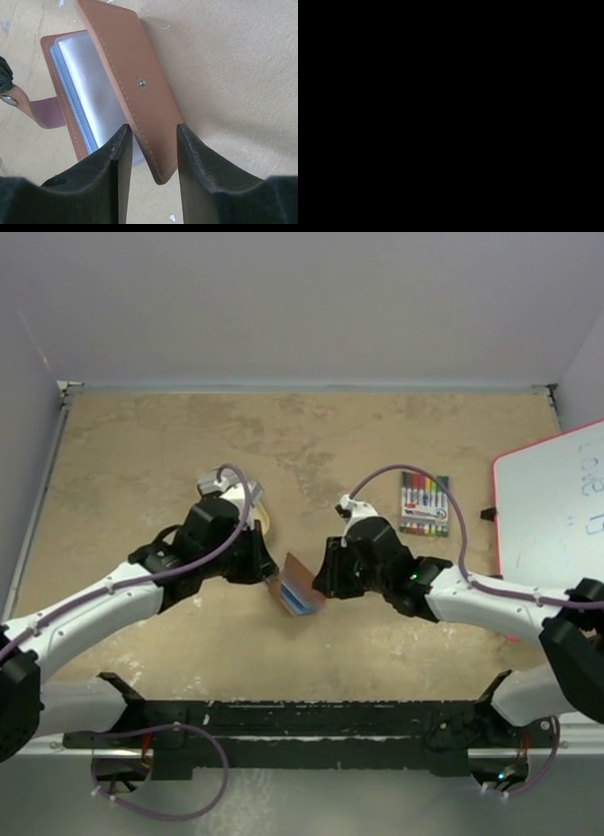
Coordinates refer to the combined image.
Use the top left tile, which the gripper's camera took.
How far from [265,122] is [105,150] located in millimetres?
119

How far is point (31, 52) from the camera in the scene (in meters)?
0.275

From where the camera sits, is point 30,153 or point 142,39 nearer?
point 142,39

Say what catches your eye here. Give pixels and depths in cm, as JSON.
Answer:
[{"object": "snap stud", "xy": [142, 84], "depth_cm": 16.2}]

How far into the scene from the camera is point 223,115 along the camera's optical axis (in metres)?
0.191

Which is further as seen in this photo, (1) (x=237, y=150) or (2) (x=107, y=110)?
(1) (x=237, y=150)

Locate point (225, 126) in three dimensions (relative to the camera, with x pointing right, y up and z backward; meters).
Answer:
(0.054, -0.010, -0.192)

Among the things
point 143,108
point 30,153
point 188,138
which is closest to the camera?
point 188,138

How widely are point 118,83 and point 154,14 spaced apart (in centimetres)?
8.5

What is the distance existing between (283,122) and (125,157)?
118 millimetres

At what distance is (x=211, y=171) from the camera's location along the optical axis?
0.082 meters

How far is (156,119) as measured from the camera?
160 millimetres

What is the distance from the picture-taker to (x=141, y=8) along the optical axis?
0.207m

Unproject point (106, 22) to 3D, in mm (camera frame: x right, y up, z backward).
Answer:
(-25, 52, -157)

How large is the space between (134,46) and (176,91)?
0.168 ft

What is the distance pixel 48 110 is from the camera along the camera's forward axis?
18.2 centimetres

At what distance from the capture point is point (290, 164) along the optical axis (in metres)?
0.176

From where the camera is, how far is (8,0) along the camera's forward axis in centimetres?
27.7
